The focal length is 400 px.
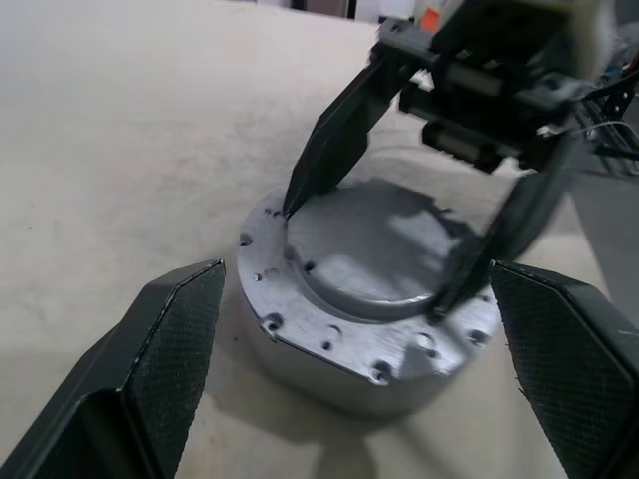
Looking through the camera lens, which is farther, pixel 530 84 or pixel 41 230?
pixel 41 230

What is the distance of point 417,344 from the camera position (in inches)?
4.63

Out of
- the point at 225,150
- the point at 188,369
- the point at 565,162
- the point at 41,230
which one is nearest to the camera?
the point at 188,369

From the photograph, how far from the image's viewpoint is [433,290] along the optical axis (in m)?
0.128

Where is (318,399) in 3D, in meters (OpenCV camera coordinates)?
(0.000, 0.055, 0.134)

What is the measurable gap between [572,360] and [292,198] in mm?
108

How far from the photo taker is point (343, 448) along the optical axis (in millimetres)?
125

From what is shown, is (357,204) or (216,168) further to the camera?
(216,168)

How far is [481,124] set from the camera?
0.157m

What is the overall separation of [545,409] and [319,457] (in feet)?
0.240

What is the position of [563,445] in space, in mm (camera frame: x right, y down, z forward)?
(46, 39, 71)

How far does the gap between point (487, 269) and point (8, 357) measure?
16.9 centimetres

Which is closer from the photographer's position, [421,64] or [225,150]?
[421,64]

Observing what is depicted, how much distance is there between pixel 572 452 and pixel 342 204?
10.9 centimetres

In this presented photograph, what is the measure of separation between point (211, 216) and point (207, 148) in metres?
0.069

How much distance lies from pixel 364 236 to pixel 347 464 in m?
0.077

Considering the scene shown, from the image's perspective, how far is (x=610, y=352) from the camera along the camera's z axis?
6.1 centimetres

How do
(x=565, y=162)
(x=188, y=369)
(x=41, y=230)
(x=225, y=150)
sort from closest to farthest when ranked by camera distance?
(x=188, y=369) < (x=565, y=162) < (x=41, y=230) < (x=225, y=150)

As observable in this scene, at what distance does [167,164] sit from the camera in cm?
23.3

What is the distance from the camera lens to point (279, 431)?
12.6cm

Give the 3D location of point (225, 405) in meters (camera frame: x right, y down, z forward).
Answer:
(-0.032, 0.056, 0.129)

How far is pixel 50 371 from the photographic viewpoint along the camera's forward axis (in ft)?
0.444

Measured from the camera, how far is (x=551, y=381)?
0.074 meters
